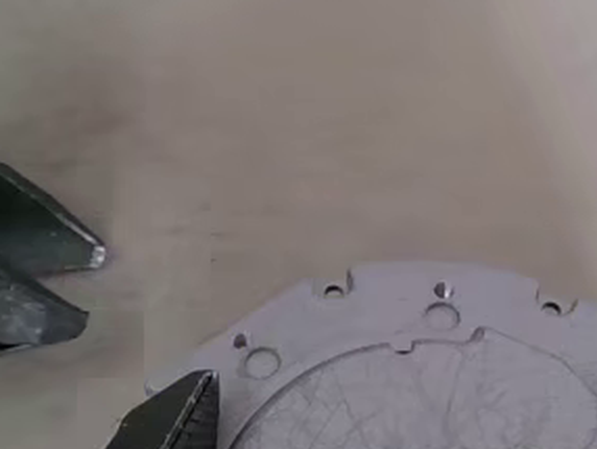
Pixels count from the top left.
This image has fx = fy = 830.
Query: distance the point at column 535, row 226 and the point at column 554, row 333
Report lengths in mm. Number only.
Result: 59
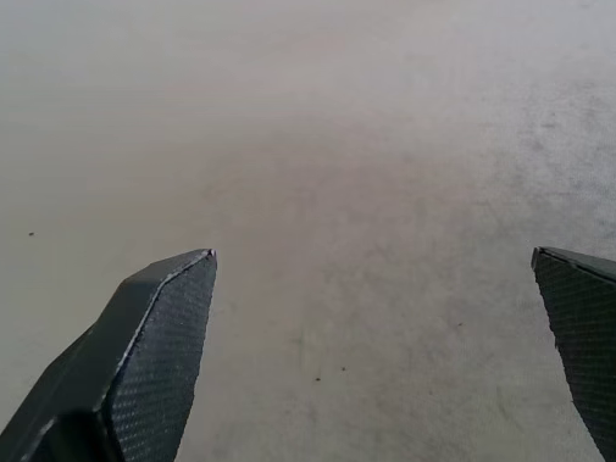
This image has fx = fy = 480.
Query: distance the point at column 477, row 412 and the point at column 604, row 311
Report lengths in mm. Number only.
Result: 75
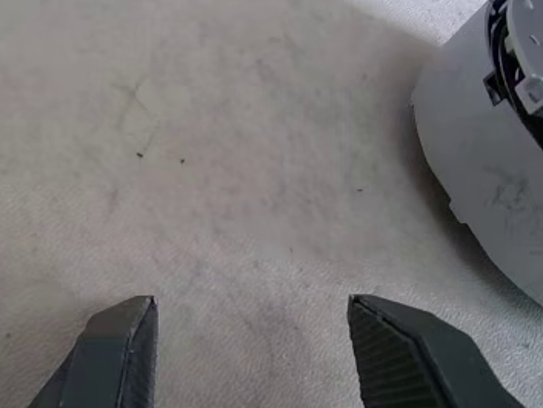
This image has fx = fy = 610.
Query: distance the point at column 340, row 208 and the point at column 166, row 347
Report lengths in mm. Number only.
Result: 55
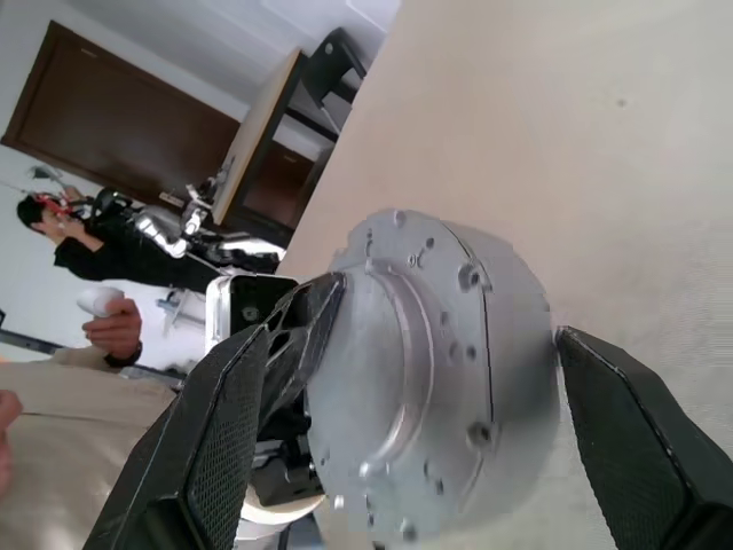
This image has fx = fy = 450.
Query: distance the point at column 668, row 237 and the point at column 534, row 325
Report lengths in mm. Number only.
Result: 129
